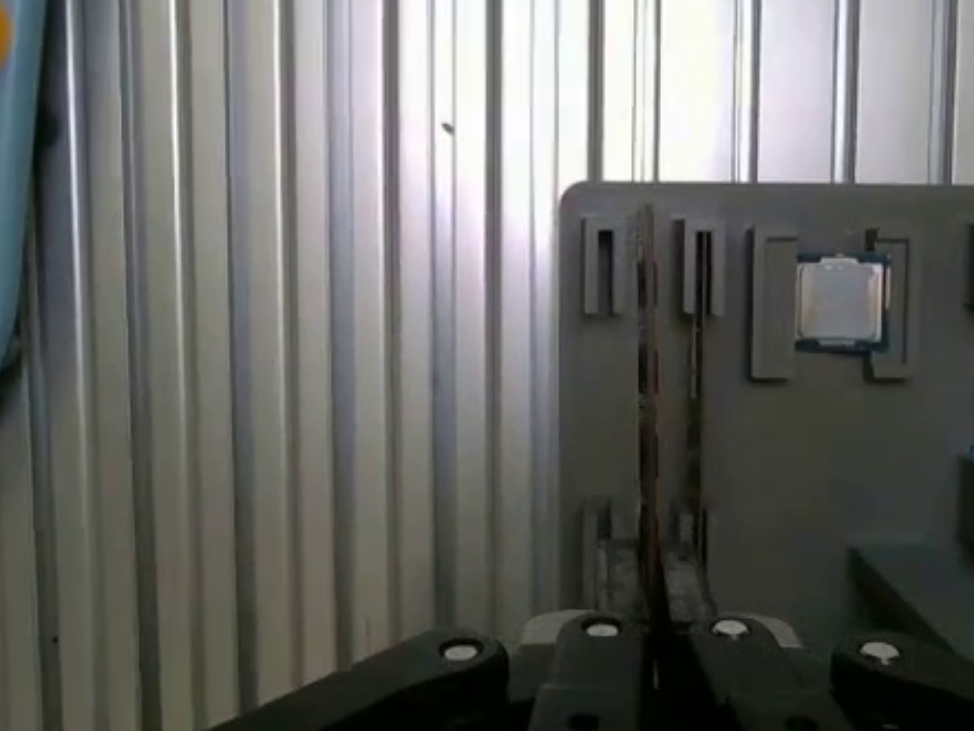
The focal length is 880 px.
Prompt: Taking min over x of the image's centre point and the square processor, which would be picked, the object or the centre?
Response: the centre

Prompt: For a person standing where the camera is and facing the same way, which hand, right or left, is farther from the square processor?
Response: left

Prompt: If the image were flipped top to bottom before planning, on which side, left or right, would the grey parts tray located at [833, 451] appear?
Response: right

